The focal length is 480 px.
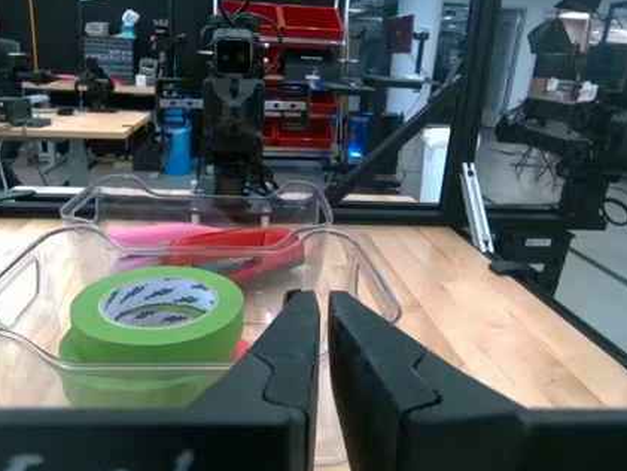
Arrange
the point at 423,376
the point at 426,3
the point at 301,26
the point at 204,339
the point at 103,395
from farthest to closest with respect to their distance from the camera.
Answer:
the point at 426,3 → the point at 301,26 → the point at 204,339 → the point at 103,395 → the point at 423,376

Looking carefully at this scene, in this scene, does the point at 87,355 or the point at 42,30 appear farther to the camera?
the point at 42,30

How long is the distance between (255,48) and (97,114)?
2188 mm

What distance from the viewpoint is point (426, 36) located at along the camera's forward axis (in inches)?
150.84

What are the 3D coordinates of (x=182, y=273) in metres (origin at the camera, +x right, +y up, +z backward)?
(-0.107, -0.031, -0.385)

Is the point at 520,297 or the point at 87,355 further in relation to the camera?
the point at 520,297

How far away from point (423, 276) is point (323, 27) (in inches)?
125.16

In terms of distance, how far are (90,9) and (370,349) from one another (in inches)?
160.99

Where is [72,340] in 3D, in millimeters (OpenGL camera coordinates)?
(-165, -72, -318)

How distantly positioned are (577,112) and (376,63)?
326.6cm

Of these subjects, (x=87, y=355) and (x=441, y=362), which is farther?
(x=87, y=355)

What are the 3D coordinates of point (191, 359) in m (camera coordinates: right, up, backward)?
(-0.078, -0.079, -0.301)

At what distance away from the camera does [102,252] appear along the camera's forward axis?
434 mm

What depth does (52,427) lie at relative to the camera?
1.34 inches

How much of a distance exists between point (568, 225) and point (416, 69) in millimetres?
3282

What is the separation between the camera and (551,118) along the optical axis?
941 millimetres

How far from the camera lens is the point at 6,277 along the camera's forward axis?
0.30 metres

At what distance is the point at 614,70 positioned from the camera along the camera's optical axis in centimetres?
77.3

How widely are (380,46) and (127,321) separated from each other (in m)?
3.93

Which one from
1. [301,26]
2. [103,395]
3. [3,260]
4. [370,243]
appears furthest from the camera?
[301,26]

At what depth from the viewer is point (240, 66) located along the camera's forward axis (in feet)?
1.86

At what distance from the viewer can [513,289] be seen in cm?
59.9

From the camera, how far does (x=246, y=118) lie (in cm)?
53.5
